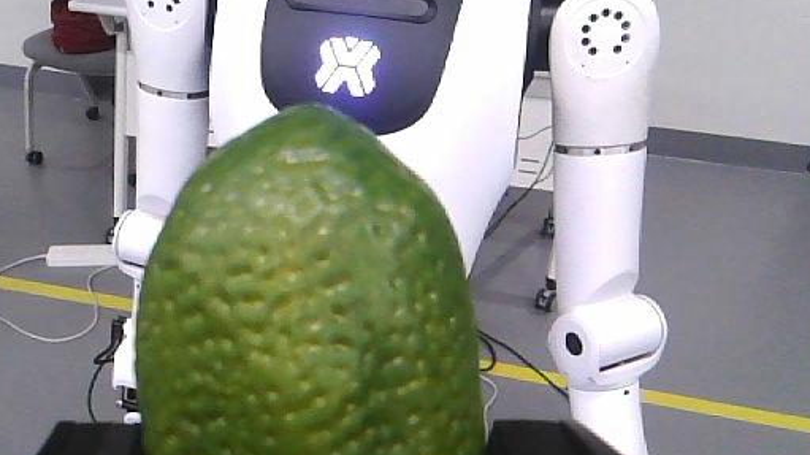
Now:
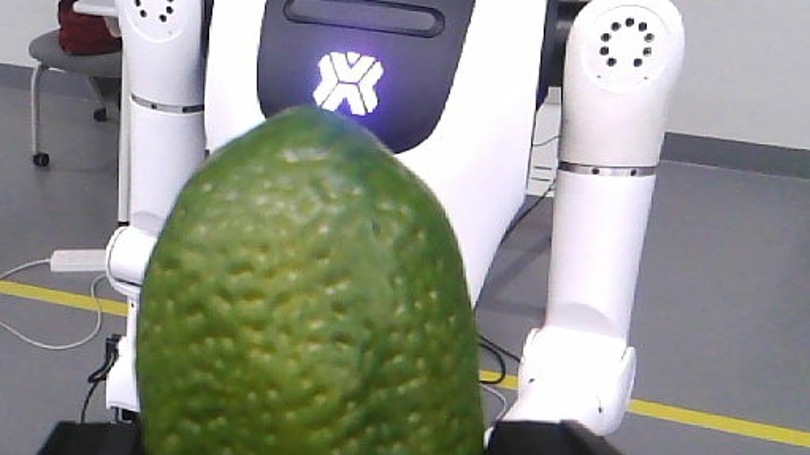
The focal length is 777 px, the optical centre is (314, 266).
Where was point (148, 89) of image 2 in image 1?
[154, 76]
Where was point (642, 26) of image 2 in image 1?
[618, 15]
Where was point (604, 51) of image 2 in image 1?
[585, 42]
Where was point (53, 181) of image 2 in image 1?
[47, 179]
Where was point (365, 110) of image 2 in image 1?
[363, 92]
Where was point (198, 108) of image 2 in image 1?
[203, 94]
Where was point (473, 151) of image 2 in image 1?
[464, 130]
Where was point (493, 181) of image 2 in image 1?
[483, 159]
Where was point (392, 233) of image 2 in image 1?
moved
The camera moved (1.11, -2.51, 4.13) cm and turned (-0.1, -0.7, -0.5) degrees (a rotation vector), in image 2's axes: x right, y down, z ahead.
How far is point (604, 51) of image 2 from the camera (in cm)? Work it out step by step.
Match in image 1: (585, 42)
Lens distortion: small
With the camera's turn undone = (585, 42) rotated by (0.1, 0.7, 0.5) degrees = (598, 42)
Disparity in y = 42 - 51 = -9 px, too small to triangulate
Estimated depth ~ 65.8 cm
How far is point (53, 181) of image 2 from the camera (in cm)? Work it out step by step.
Match in image 1: (47, 179)
Lens distortion: small
With the camera's turn undone = (47, 179) rotated by (0.1, 0.7, 0.5) degrees = (58, 176)
Disparity in x = 58 - 53 = 5 px, too small to triangulate
Estimated depth ~ 301.4 cm
